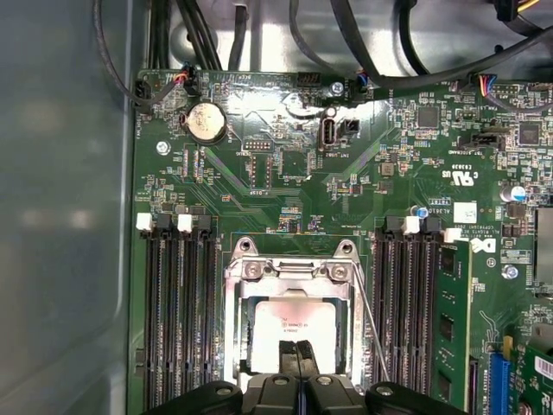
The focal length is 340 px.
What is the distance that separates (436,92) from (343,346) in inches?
5.90

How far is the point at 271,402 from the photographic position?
0.093 metres

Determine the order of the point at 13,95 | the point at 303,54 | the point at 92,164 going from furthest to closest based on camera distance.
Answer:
the point at 303,54, the point at 92,164, the point at 13,95

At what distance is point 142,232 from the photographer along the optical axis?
17.3 cm

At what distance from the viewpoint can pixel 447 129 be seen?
0.190 metres

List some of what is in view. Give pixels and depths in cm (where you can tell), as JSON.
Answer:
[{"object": "coin battery", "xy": [205, 122], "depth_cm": 18.2}, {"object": "case wall", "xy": [60, 216], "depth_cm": 12.8}, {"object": "green module", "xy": [448, 328], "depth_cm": 17.0}, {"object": "thin wire locking lever", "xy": [371, 322]}, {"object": "cpu cover", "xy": [290, 270], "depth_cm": 18.2}]

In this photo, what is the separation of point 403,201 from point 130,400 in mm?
186

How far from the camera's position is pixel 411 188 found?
0.622 feet

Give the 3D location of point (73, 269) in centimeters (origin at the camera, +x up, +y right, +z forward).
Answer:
(-2.4, -8.3, 13.8)

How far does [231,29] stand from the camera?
0.673 feet

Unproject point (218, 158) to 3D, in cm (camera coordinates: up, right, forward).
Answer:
(2.9, -3.2, 18.8)

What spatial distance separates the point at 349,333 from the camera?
186mm

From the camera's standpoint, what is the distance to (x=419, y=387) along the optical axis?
18.6 centimetres

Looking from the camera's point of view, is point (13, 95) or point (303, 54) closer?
point (13, 95)

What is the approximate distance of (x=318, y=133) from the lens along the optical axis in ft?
0.619

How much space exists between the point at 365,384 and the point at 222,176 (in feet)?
0.456

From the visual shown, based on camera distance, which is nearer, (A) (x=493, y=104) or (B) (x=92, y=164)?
(B) (x=92, y=164)
